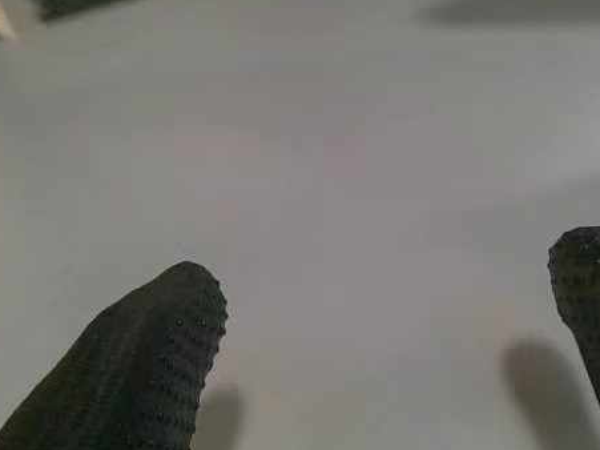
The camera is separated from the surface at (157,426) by 7.2 centimetres.
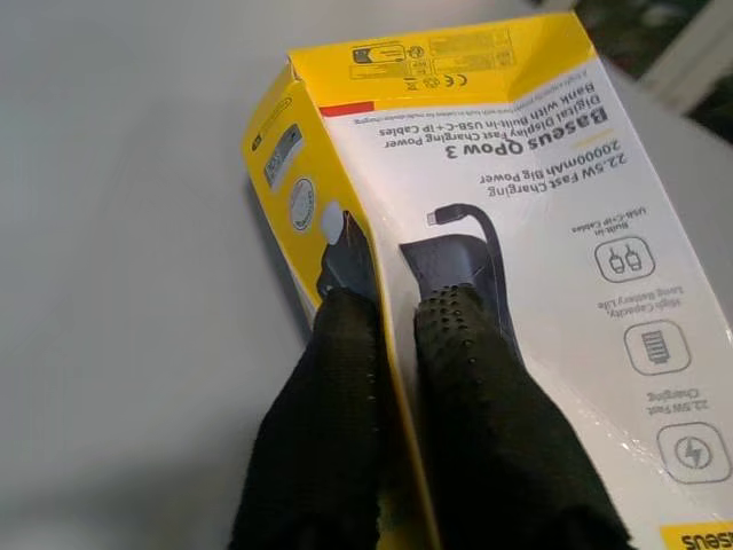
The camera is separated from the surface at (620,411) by 11.5 centimetres.
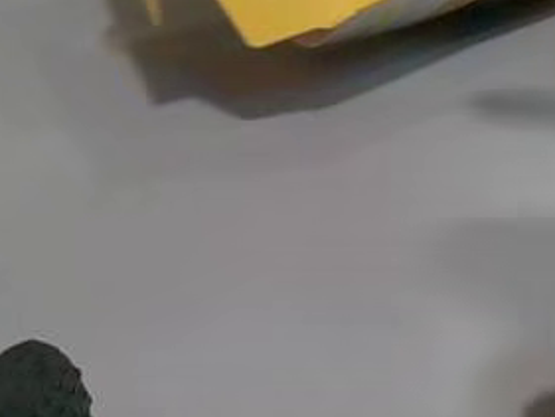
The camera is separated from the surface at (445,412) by 11.5 centimetres.
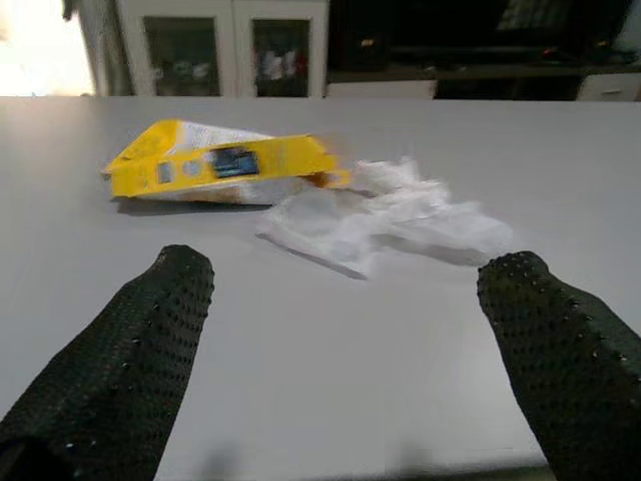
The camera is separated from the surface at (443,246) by 30.8 centimetres.
